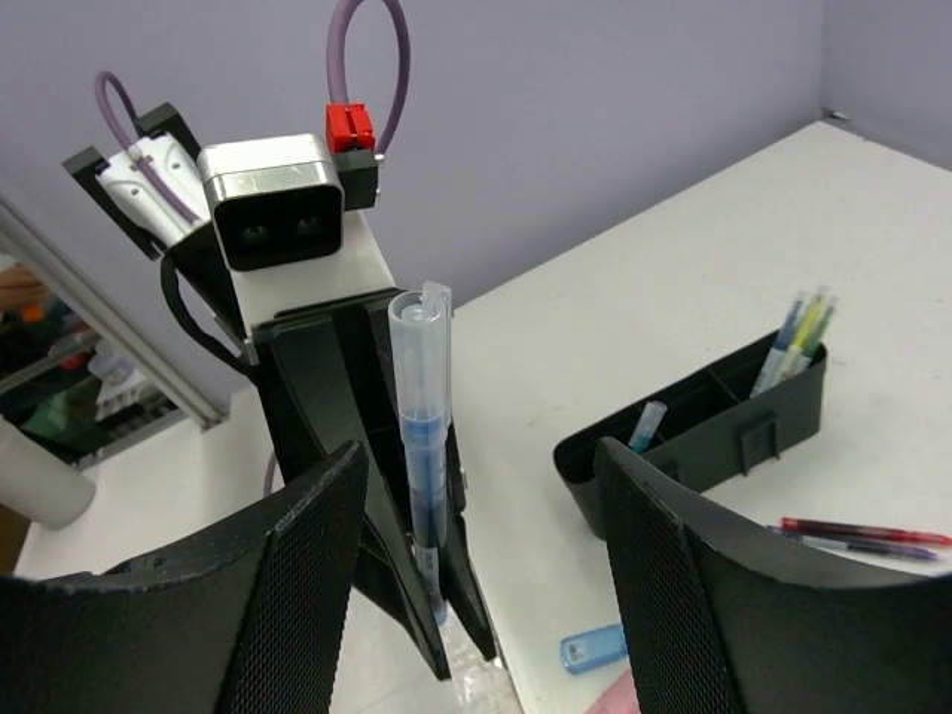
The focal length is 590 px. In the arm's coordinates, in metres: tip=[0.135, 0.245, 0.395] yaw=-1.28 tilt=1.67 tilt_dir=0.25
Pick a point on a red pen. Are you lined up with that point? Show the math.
Red pen: at (862, 530)
Spot straight below the gripper: (482, 436)
Offset right in the image: about 0.178 m
Offset up in the image: about 0.141 m (as if seen from straight overhead; perspective puts the point's pixel below the landing spot)
Image right, in the arm's axes = (cos(yaw), sin(yaw)) = (cos(-1.28), sin(-1.28)) = (0.287, -0.958)
Image up, in the arm's axes = (-sin(yaw), cos(yaw)) = (0.958, 0.287)
Move = offset right * image right + offset up * image up = 0.178 * (0.287, -0.958) + 0.141 * (0.958, 0.287) = (0.186, -0.130) m
Target = tip + move = (0.135, 0.245) + (0.186, -0.130) = (0.321, 0.115) m
Distance to move = sqrt(0.186^2 + (-0.130)^2) = 0.227 m
Lined up (within 0.02 m)? 0.227 >= 0.02, so no
